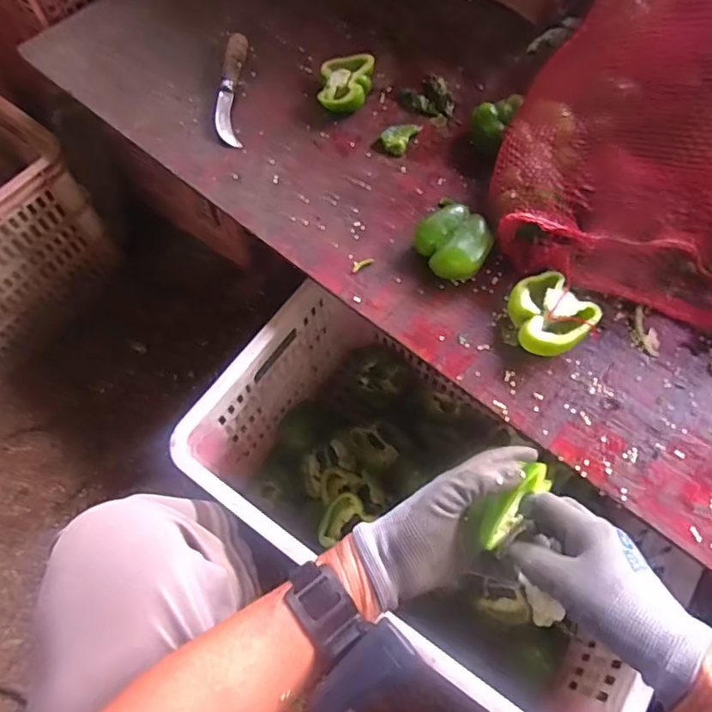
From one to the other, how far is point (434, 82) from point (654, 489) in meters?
0.567

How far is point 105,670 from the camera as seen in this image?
0.326m

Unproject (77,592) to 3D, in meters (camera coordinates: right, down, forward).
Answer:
(-0.178, 0.151, 0.341)

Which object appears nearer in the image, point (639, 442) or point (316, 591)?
point (316, 591)

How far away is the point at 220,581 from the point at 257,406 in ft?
0.975

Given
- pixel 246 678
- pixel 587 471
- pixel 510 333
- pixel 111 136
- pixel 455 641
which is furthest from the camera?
pixel 111 136

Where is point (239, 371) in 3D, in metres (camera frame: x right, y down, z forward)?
(-0.129, 0.017, 0.591)

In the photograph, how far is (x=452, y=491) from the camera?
14.32 inches

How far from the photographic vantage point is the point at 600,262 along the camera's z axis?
591mm

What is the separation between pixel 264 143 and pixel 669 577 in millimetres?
670

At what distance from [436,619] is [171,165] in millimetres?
683

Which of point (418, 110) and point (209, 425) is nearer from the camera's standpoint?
point (209, 425)

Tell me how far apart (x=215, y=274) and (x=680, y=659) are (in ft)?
3.110

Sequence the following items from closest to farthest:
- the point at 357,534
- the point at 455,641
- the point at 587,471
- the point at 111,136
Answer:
the point at 357,534 < the point at 587,471 < the point at 455,641 < the point at 111,136

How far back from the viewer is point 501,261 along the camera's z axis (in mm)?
593

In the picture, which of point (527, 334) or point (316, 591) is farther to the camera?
point (527, 334)

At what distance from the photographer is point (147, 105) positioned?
715 mm

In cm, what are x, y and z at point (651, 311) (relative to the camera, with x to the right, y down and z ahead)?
(31.3, -4.7, 56.5)

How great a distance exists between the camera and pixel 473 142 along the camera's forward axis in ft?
2.178

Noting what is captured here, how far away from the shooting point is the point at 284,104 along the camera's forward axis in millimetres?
714

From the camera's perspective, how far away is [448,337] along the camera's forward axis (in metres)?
0.546

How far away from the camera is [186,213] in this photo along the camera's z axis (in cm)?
102.9

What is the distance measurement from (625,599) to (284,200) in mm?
511
